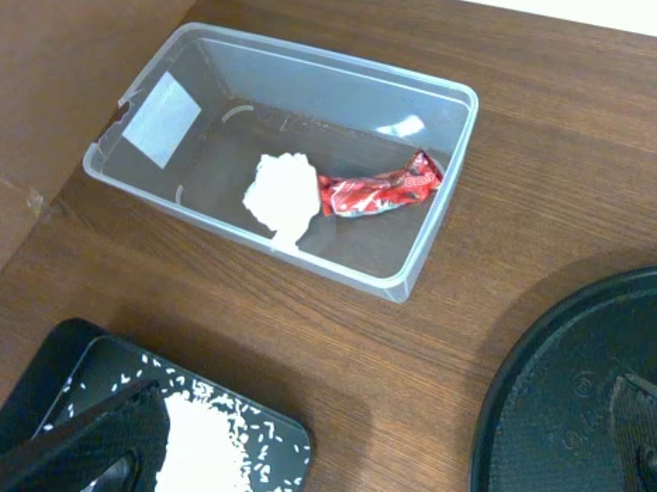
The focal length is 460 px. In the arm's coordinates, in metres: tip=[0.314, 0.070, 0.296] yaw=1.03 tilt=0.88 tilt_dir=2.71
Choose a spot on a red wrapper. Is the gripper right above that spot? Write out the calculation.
Red wrapper: pixel (358, 196)
Where the gripper would land: (440, 431)
Gap right in the image ≈ -0.070 m
Gap up in the image ≈ 0.205 m
Image right, in the arm's axes = (cos(yaw), sin(yaw)) = (cos(1.03), sin(1.03)) = (0.515, 0.857)
Image up, in the arm's axes = (-sin(yaw), cos(yaw)) = (-0.857, 0.515)
Move = gap right * image right + gap up * image up = -0.070 * (0.515, 0.857) + 0.205 * (-0.857, 0.515) = (-0.212, 0.046) m
New position = tip + move = (0.314, 0.070) + (-0.212, 0.046) = (0.102, 0.116) m
Length of the move = sqrt((-0.212)^2 + 0.046^2) = 0.217 m
Lined up (within 0.02 m)? 0.217 >= 0.02, so no
